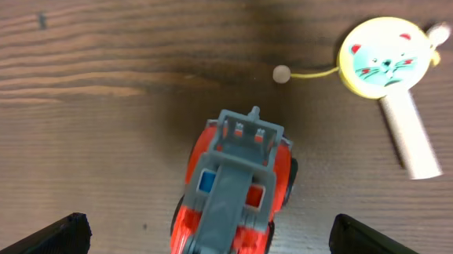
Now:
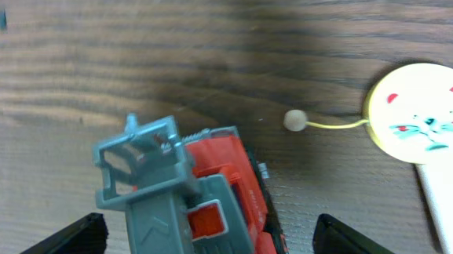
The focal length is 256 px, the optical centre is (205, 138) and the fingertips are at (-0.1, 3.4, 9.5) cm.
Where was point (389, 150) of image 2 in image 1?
[356, 89]
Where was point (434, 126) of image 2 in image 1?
[390, 66]
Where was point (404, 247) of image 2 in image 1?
[375, 167]
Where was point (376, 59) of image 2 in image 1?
[343, 20]
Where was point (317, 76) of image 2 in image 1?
[297, 38]
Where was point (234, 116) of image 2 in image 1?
[234, 77]
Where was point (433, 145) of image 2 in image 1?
[389, 81]
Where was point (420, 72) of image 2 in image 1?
[377, 25]
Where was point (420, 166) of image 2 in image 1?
[382, 99]
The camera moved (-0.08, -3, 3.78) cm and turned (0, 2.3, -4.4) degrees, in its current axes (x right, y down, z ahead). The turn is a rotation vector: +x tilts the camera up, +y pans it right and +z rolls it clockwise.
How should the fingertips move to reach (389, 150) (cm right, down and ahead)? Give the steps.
Match in image 1: (356, 89)
Lens distortion: small
With the camera's turn undone = (356, 89) rotated by (0, -2.3, 4.4) degrees = (346, 101)
Disparity in y = 101 - 150 = -49 px
Pixels from centre = 101 - 138 = -37 px
Depth = (focal length · move down - pixels from centre · move ahead) / disparity = (256 · (-3) - (-37) · 3.78) / (-49) = (-768 - (-139.86)) / (-49) = -628.14 / (-49) = 12.8 cm
Right of the camera = (x - centre x) · depth / focal length = (389 - 205) · 12.8 / 256 = 9.2 cm
Down from the camera = (y - centre y) · depth / focal length = (150 - 138) · 12.8 / 256 = 0.6 cm
Offset = (right, down, depth) - fingertips = (9.2, 0.6, 12.8) - (-0.1, 3.4, 9.5) = (9.3, -2.8, 3.3) cm
Would the fingertips close on that exact spot? no
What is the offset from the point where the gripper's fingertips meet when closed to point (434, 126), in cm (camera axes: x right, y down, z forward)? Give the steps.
Match in image 1: (390, 66)
Lens distortion: small
With the camera's turn undone = (390, 66) rotated by (0, -2.3, 4.4) degrees = (380, 82)
Disparity in x = 380 - 434 = -54 px
Pixels from centre = 380 - 205 = 175 px
Depth = (focal length · move right - pixels from centre · move ahead) / disparity = (256 · (-0.08) - 175 · 3.78) / (-54) = (-20.48 - 661.5) / (-54) = -681.98 / (-54) = 12.6 cm
Right of the camera = (x - centre x) · depth / focal length = (434 - 205) · 12.6 / 256 = 11.3 cm
Down from the camera = (y - centre y) · depth / focal length = (126 - 138) · 12.6 / 256 = -0.6 cm
Offset = (right, down, depth) - fingertips = (11.3, -0.6, 12.6) - (-0.1, 3.4, 9.5) = (11.4, -4.0, 3.1) cm
Would the fingertips close on that exact spot? no
